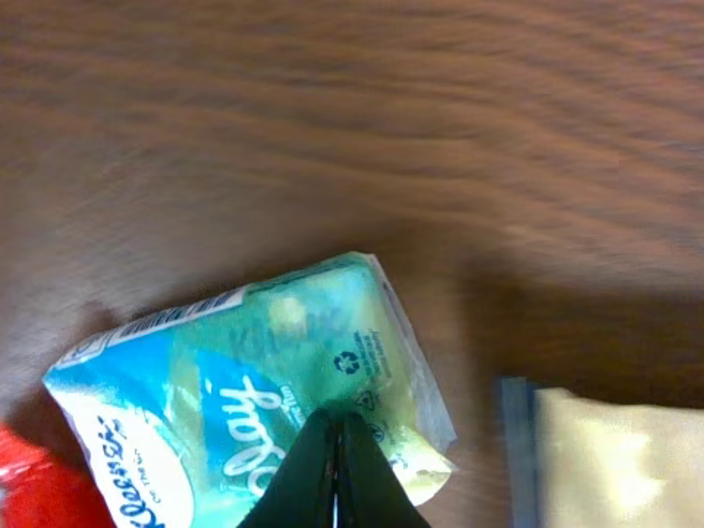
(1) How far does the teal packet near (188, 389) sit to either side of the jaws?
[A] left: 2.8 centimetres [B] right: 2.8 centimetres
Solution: A
